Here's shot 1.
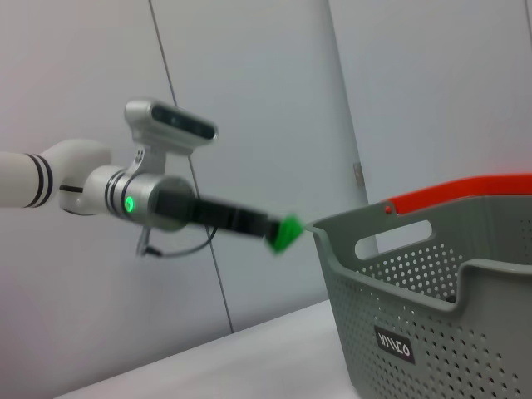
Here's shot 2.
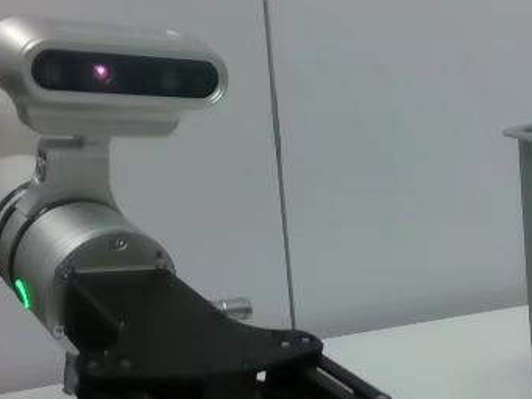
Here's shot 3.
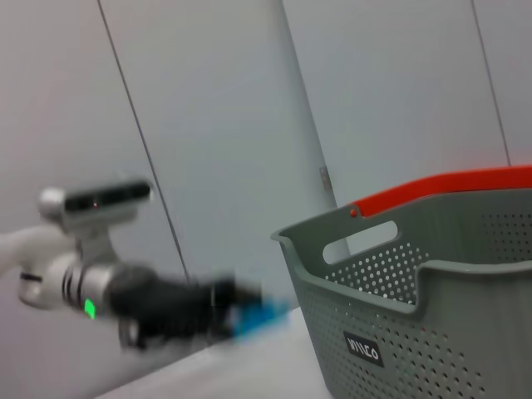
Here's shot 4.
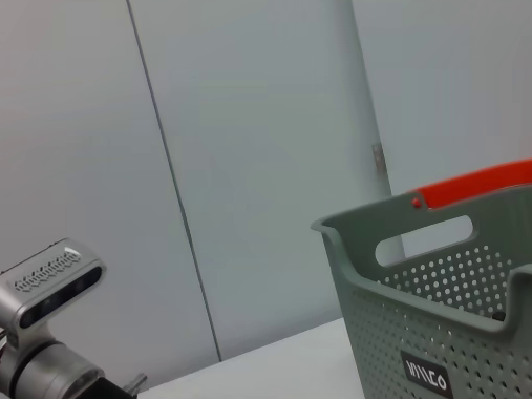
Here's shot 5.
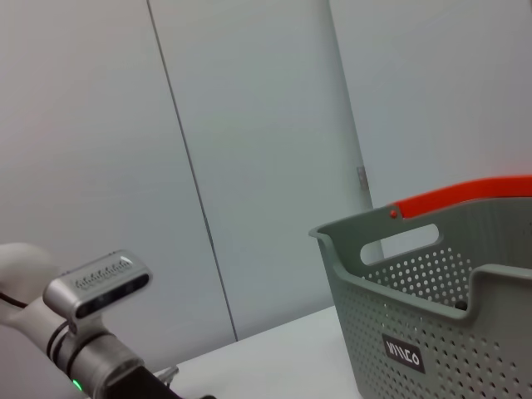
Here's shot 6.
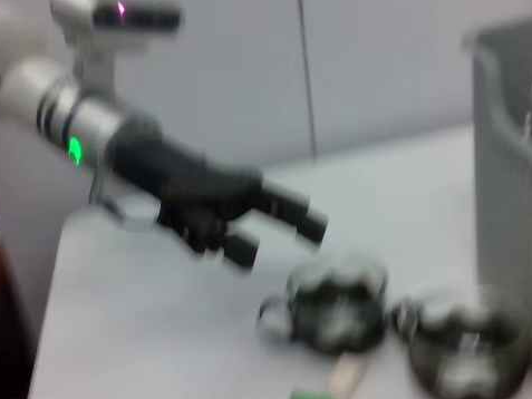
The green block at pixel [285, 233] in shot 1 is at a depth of 52.3 cm.
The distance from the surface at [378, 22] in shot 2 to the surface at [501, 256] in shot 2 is 24.5 cm.
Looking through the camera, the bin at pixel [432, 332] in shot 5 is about 37.1 cm away.
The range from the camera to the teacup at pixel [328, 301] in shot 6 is 52.6 cm.
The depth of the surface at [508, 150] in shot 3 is 57.8 cm.
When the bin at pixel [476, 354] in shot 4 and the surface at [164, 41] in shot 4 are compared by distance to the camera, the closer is the bin at pixel [476, 354] in shot 4.
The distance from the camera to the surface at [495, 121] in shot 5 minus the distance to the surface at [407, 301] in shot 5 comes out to 24.6 cm.
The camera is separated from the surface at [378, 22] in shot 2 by 81.5 cm.
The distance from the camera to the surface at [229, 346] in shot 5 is 82.0 cm.
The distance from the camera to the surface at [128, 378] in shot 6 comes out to 52.7 cm.
